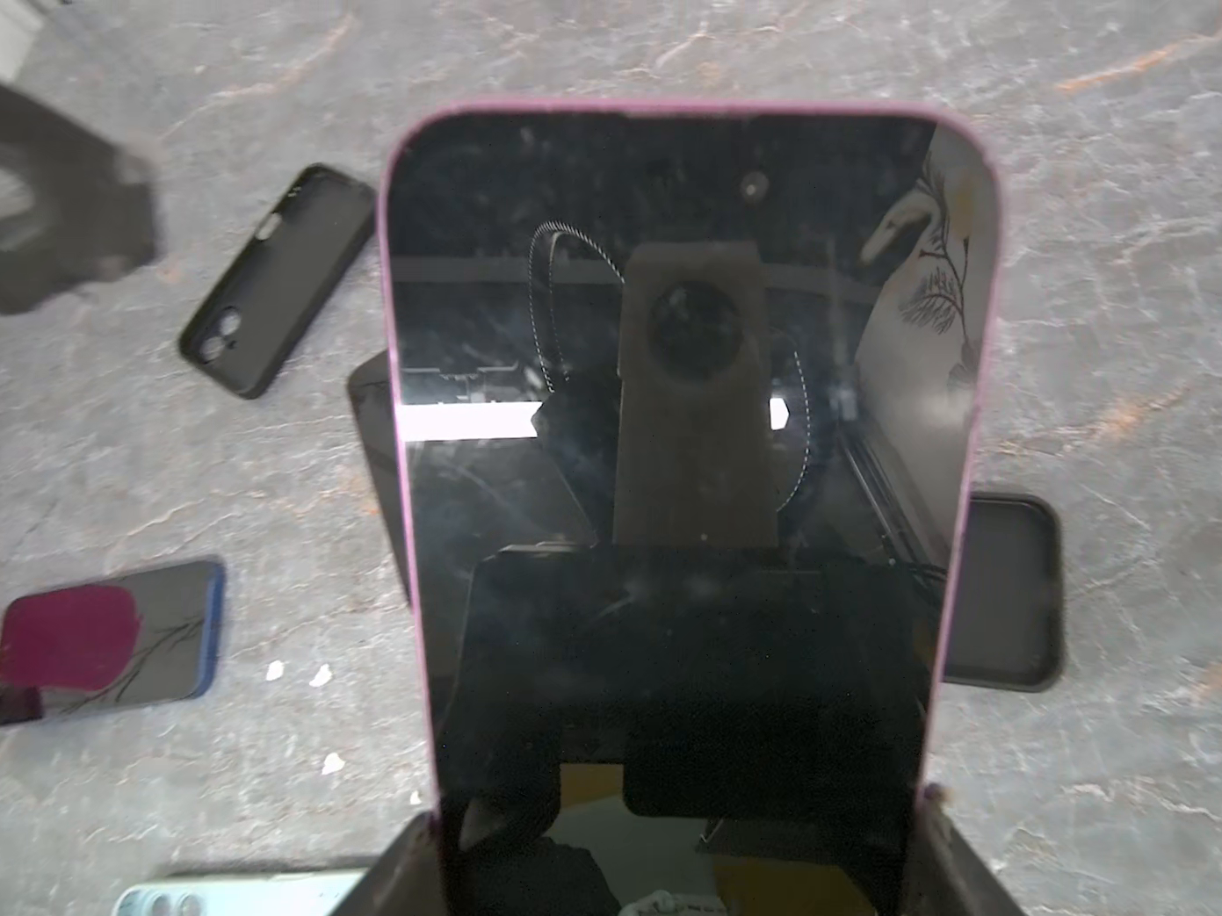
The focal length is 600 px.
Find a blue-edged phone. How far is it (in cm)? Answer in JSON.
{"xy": [116, 642], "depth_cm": 33.6}
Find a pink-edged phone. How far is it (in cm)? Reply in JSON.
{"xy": [690, 294], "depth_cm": 7.1}
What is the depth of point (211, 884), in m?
0.291
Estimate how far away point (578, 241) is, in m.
0.070
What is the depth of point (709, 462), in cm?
7.6
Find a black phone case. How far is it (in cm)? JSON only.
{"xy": [274, 287], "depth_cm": 38.2}
